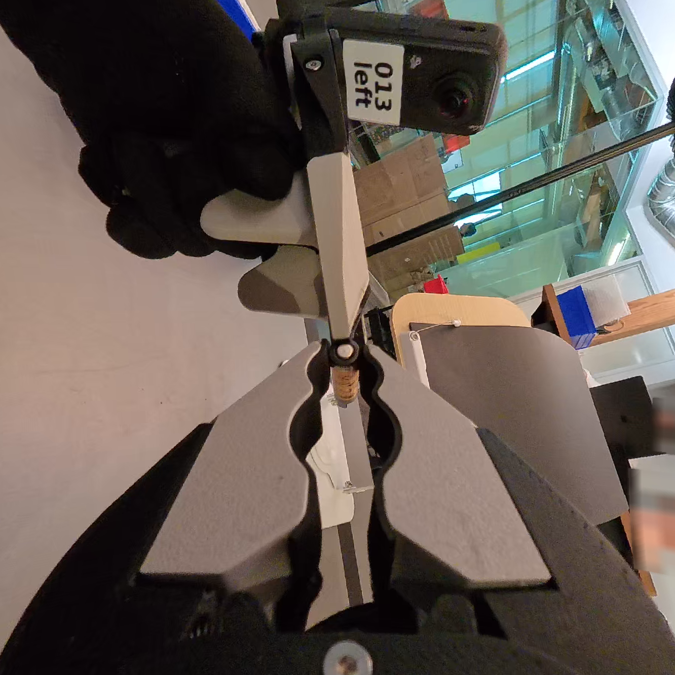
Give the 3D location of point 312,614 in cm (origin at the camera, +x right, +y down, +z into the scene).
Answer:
(-2.8, 31.2, 42.1)

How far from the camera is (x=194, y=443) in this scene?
0.287ft

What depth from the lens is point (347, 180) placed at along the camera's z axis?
0.150 meters

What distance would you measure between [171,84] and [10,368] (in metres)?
0.187

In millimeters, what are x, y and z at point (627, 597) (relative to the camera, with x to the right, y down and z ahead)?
(43, 39, 56)

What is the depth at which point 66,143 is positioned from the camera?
349 mm

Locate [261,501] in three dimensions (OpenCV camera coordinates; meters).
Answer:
(-0.014, 0.031, 0.073)

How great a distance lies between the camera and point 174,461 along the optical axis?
8.2cm

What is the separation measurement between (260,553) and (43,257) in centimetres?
31.0

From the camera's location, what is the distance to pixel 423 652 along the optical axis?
46mm

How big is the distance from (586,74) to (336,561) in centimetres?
610.0

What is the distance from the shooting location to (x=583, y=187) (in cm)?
495.6

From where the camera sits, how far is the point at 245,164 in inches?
6.31

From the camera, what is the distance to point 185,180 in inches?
6.94

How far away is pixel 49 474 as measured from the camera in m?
0.240

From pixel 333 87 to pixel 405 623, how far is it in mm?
490
